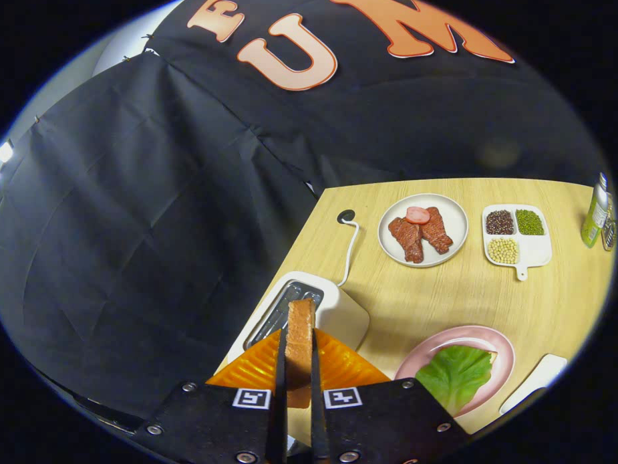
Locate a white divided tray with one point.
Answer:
(537, 251)

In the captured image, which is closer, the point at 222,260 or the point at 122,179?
the point at 122,179

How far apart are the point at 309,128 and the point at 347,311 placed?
79.6 cm

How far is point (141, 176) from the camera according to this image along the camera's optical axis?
62.7 cm

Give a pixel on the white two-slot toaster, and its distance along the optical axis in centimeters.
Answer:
(326,306), 26.0 centimeters

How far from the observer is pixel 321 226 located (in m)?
0.668

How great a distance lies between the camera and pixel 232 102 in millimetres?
765

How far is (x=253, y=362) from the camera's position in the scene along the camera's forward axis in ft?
0.297

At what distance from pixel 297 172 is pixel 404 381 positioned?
1045 millimetres

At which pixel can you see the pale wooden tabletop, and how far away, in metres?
[453, 294], 0.316 metres

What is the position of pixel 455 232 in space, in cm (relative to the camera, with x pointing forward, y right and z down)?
(39.2, 31.1, -0.4)

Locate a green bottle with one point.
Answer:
(594, 214)

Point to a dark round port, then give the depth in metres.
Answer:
[345, 216], 0.639 metres

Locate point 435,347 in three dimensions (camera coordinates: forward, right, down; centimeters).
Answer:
(25.2, 20.1, 20.0)

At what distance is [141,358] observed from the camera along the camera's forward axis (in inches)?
21.25

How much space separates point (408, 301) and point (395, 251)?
0.130 m

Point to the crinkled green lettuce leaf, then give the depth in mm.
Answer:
[457, 374], 190 mm

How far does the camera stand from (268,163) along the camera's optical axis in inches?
37.55

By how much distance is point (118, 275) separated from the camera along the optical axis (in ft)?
1.814

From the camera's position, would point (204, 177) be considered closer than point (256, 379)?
No

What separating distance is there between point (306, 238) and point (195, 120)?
75.9 centimetres

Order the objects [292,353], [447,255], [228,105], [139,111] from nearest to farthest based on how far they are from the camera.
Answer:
1. [292,353]
2. [447,255]
3. [139,111]
4. [228,105]

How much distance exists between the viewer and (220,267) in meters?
0.875
